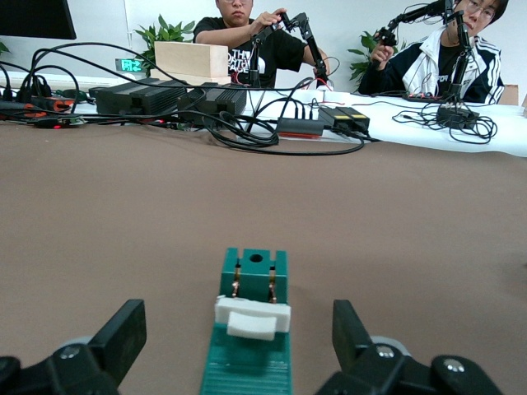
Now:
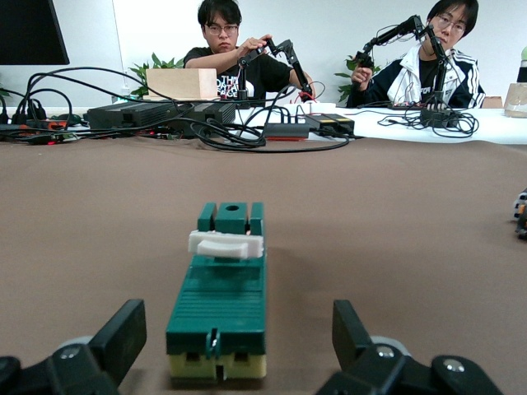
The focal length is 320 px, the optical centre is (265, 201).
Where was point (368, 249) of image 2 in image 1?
[384, 293]
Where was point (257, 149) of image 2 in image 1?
[270, 149]
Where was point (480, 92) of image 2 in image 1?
[499, 85]
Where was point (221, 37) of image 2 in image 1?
[235, 5]
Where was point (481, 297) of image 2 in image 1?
[499, 365]
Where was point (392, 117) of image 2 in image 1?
[407, 112]
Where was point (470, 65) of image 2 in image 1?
[493, 55]
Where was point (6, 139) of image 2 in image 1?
[11, 119]
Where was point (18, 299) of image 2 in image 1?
[35, 339]
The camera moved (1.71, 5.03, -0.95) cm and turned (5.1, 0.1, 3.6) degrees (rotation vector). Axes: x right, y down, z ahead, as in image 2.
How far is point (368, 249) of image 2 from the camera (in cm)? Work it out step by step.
Same point in image 1: (384, 293)
Lens distortion: small
With the camera's turn undone = (384, 293) rotated by (-5.1, -0.1, -3.6) degrees = (393, 317)
Shift in y = 317 − 249 = 68 px
Pixels from centre = 317 − 201 = 116 px
Depth = (focal length × move down − pixels from centre × move ahead) ÷ shift = (320 × 5.03 − 116 × (-0.95)) ÷ 68 = (1609.6 − (-110.2)) ÷ 68 = 1719.8 ÷ 68 = 25.3 cm
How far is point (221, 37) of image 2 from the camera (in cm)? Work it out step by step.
Same point in image 1: (235, 5)
Lens distortion: small
With the camera's turn undone = (235, 5) rotated by (-5.1, -0.1, -3.6) degrees = (225, 44)
Shift in y = 44 − 37 = 7 px, too small to triangulate
Depth by eye ≈ 150.4 cm
